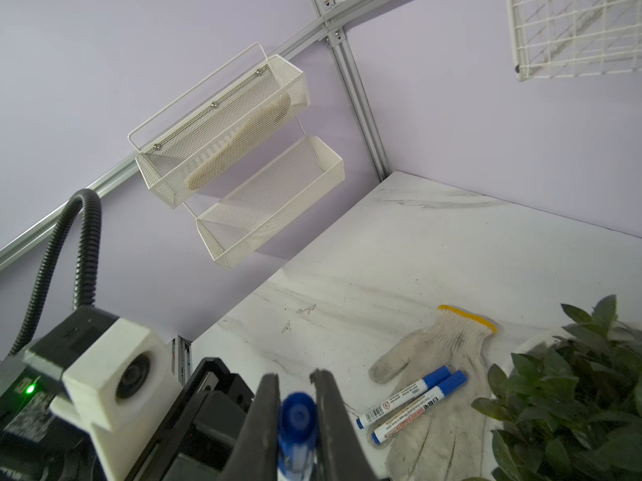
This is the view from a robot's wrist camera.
Question: please estimate depth for the surface at (526, 183)
Give it in centimeters. Reply in plain English.
Answer: Maybe 48.0 cm.

Question: Quick one: depth of the surface at (152, 53) in centimeters? Reply in plain English.
Answer: About 46.6 cm from the camera.

Question: Range to the surface at (184, 462) in centimeters? Reply in plain English.
Answer: It's roughly 13.5 cm from the lens.

Question: Taking the surface at (86, 377) as the closer one, how much farther is the surface at (214, 22) in centimeters? Reply in plain English.
Answer: Depth difference is 39.9 cm.

Question: Now find how far the surface at (86, 377) is from the surface at (526, 183). Give it in centimeters. Reply in plain English.
Answer: ~58.9 cm

Question: Is the surface at (6, 193) or the surface at (290, 436) the nearer one? Reply in plain English.
Answer: The surface at (290, 436) is closer.

